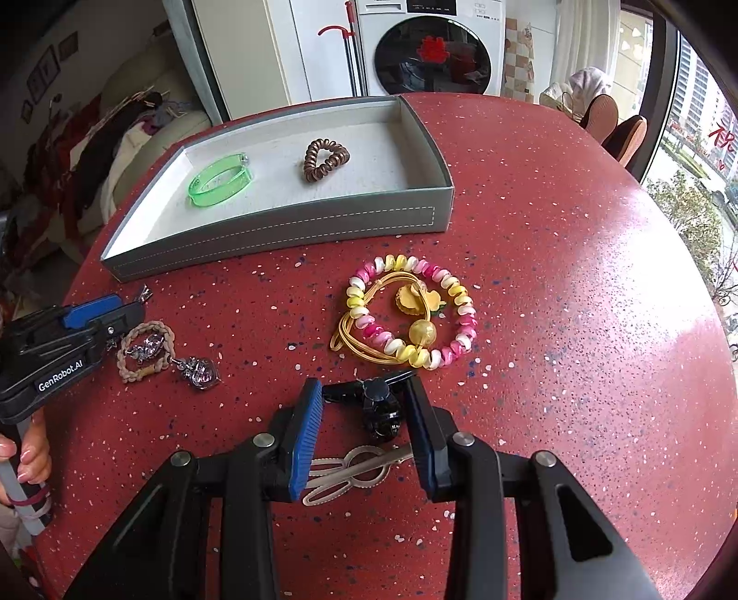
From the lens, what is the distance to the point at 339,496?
0.106m

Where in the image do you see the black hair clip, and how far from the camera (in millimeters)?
[378,406], 113 millimeters

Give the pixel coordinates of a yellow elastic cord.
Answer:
[355,337]

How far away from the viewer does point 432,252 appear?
169 mm

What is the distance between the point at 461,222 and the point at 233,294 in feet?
0.525

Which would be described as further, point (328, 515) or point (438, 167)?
point (438, 167)

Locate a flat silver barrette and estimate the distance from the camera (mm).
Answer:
(351, 471), 110 mm

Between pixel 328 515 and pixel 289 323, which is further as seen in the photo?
pixel 289 323

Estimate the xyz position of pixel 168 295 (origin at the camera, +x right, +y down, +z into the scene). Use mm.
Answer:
(-147, -15, 179)

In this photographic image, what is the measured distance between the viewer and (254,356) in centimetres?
14.7

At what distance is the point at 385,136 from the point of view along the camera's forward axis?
0.839 feet

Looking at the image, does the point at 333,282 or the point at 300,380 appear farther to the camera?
the point at 333,282

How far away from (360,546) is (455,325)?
0.118m

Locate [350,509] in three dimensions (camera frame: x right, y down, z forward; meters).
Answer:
(-0.005, 0.085, 0.103)

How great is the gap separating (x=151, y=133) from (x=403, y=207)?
46.22 inches

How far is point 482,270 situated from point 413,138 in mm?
155

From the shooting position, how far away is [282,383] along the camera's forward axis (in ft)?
0.449

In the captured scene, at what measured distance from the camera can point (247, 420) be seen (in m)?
0.128

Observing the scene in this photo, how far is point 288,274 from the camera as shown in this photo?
0.567 feet

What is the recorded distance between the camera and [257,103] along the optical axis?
782mm
